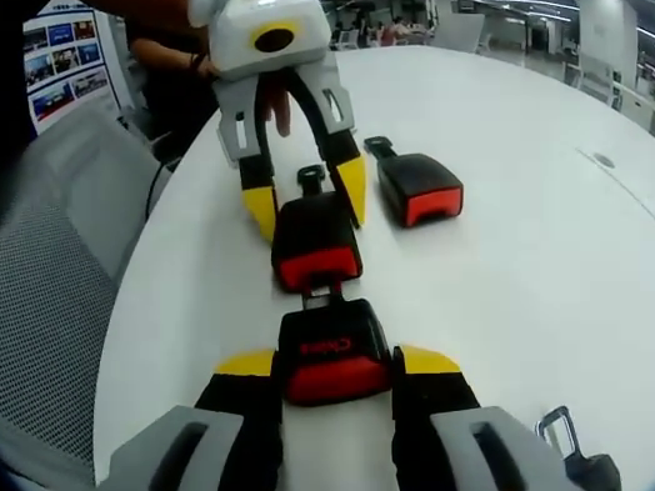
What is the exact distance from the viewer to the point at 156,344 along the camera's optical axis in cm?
15.3

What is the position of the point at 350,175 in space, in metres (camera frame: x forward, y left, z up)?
(0.185, -0.017, 0.050)

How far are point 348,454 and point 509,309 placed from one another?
125 millimetres

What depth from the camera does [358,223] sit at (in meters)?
0.20

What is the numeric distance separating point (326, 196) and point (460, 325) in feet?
0.41

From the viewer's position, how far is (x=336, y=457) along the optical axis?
0.316 feet

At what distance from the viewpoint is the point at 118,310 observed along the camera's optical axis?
0.587ft

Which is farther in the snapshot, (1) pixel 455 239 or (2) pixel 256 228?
(2) pixel 256 228

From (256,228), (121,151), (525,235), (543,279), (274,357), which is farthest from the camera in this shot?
(121,151)

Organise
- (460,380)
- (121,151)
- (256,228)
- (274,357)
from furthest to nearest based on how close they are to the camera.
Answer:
(121,151) → (256,228) → (274,357) → (460,380)

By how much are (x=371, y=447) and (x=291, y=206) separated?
0.523 ft

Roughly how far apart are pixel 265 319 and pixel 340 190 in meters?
0.10

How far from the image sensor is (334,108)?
17.0 cm

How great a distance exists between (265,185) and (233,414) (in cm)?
14.7

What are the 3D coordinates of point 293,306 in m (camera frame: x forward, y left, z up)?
(0.164, 0.022, -0.039)

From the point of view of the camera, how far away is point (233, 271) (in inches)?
7.59

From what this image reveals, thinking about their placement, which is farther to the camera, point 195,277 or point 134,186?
point 134,186

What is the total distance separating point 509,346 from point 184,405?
0.19 m

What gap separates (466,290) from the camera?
15.0 cm

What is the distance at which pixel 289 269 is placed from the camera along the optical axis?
15.2cm

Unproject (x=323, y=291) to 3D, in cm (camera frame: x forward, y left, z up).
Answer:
(15.5, 0.3, -2.7)

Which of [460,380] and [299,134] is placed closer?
[460,380]

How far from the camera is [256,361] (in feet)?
0.31
